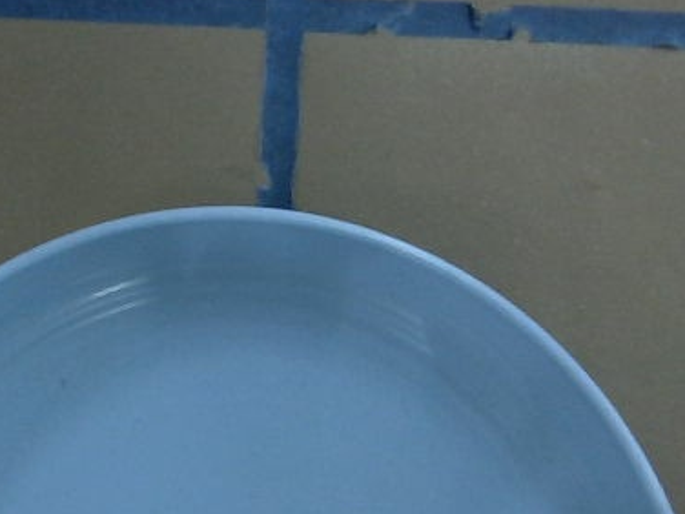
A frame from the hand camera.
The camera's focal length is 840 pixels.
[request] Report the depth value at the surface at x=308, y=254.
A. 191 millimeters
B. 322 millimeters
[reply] A.
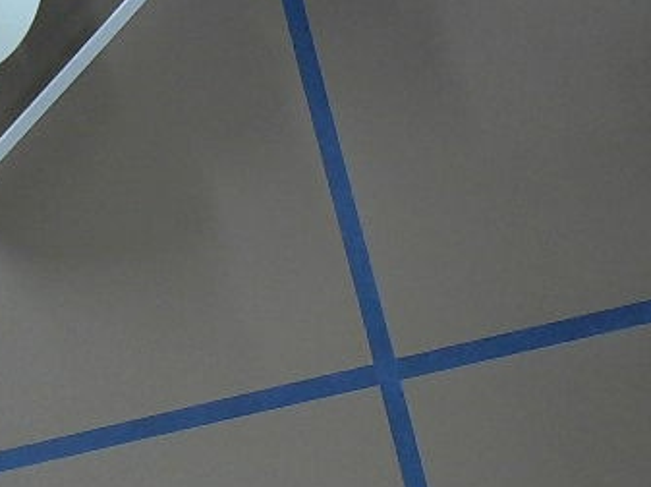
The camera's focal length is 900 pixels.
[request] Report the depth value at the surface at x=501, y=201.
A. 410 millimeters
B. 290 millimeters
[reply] A.
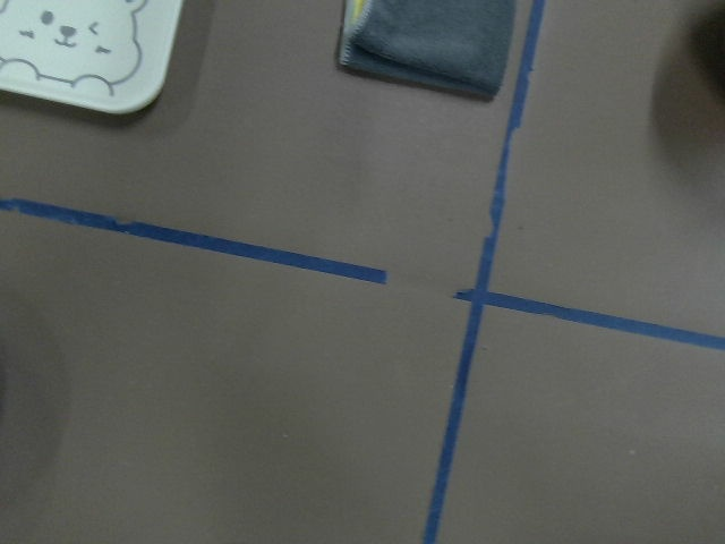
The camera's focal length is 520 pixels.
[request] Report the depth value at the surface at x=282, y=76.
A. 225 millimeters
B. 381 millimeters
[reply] B.
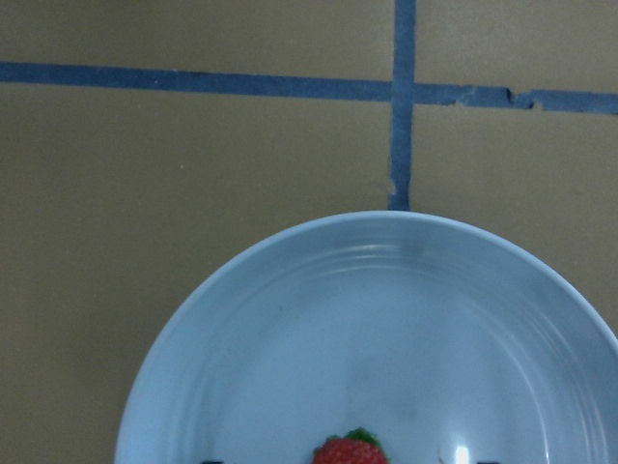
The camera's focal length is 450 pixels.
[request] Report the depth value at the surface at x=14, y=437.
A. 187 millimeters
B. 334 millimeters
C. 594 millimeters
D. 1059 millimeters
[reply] A.
